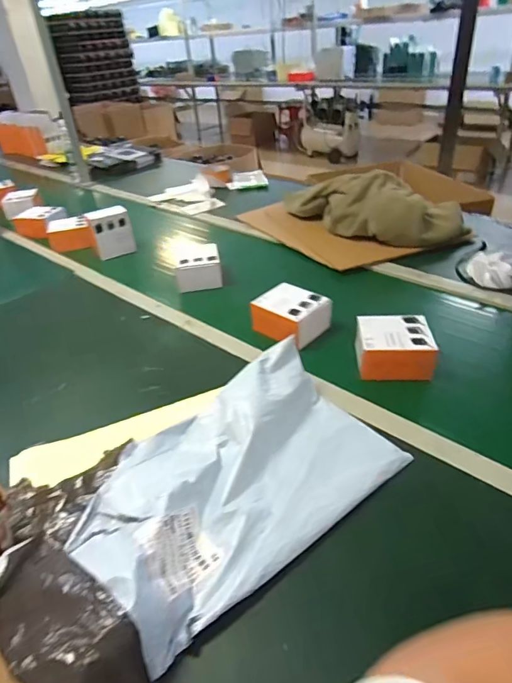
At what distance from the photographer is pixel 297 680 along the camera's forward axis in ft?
1.708

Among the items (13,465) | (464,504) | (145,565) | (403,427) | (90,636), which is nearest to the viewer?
(90,636)

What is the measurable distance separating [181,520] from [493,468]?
387mm

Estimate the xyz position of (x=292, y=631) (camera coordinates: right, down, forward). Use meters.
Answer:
(0.045, 0.352, 0.540)

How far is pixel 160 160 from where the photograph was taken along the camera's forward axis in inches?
72.13

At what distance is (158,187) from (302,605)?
165.2cm

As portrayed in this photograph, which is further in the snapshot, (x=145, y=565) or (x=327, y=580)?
(x=327, y=580)

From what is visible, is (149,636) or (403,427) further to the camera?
(403,427)

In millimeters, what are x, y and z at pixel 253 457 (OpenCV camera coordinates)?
(-3, 142, 542)

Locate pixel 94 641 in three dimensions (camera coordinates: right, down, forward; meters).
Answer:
(-0.128, 0.239, 0.354)

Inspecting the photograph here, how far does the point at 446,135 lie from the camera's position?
7.729ft

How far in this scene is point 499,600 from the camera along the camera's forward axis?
0.452m

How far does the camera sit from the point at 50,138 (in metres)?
2.018

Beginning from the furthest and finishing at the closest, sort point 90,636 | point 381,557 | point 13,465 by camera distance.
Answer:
point 13,465 → point 381,557 → point 90,636

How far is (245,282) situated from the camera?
1.153m

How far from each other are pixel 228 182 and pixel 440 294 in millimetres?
871

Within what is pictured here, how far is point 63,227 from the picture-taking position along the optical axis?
3.959 feet

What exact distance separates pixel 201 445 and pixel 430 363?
14.54 inches

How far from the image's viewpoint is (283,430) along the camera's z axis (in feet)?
1.922

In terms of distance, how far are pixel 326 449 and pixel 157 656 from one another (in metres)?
0.292

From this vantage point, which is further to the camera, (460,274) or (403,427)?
(460,274)

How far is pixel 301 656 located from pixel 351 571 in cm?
11.4

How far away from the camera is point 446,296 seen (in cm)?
93.6
